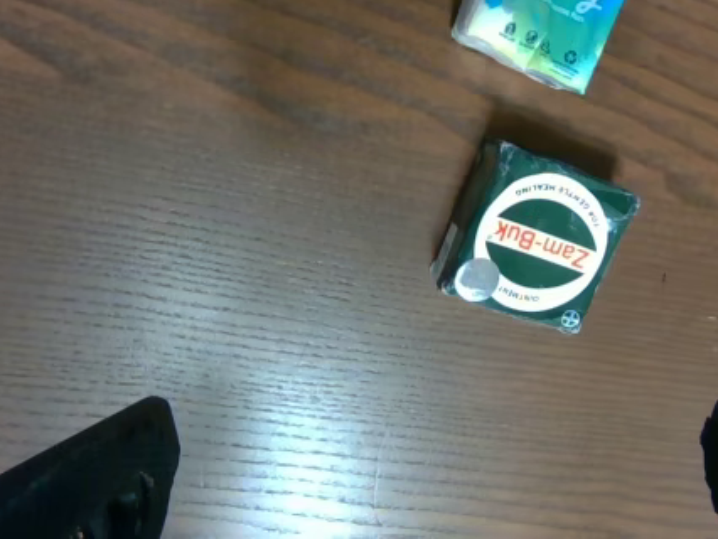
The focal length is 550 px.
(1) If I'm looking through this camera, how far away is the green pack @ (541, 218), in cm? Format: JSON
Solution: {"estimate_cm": 20.9}
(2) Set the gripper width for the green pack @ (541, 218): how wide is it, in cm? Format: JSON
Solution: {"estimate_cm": 6.6}
